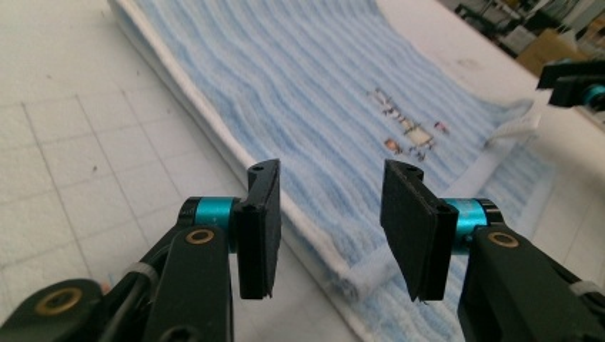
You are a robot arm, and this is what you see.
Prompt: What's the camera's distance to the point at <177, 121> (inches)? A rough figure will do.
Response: 6 in or so.

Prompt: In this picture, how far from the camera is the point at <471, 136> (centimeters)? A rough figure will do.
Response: I'd estimate 26 cm.

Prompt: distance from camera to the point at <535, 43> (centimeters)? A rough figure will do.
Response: 241 cm or so.

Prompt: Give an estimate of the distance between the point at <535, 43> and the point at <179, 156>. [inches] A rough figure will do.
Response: My estimate is 122 in.

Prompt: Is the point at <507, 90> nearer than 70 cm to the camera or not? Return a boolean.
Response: True

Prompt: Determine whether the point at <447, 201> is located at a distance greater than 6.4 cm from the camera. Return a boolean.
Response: True

